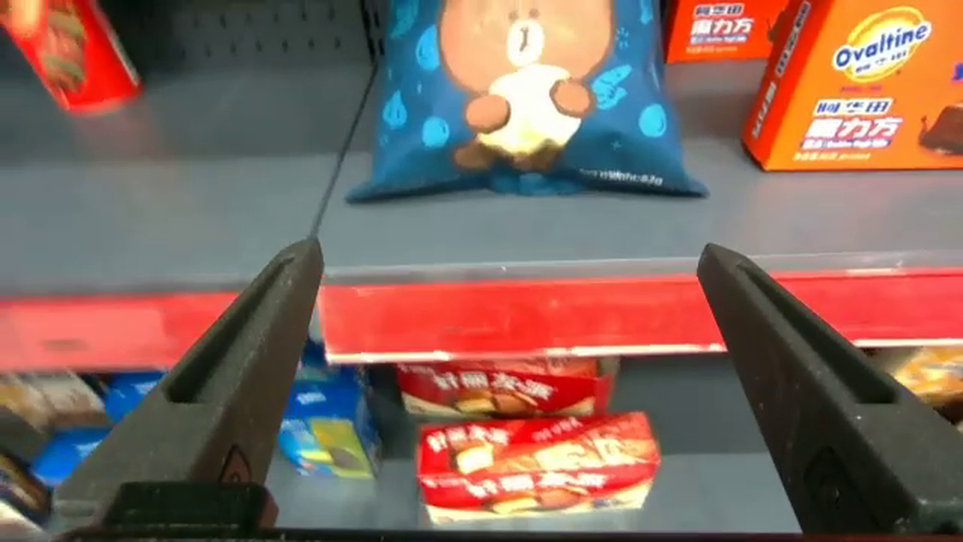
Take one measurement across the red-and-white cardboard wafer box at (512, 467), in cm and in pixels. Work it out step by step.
Actual span ≈ 22.2 cm
Edges: (417, 474), (659, 457)
Apparent span = √((659 - 417)² + (474 - 457)²) = 243 px
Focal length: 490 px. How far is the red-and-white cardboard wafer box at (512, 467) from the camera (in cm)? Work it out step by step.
Distance from the camera = focal length · actual span / apparent span = 490 · 22.2 / 243 = 44.8 cm
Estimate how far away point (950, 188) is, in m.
0.27
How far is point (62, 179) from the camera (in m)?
0.33
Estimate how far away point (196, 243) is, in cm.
27.4
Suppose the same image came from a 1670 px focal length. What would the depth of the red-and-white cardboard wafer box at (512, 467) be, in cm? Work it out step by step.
Distance from the camera = focal length · actual span / apparent span = 1670 · 22.2 / 243 = 152.6 cm
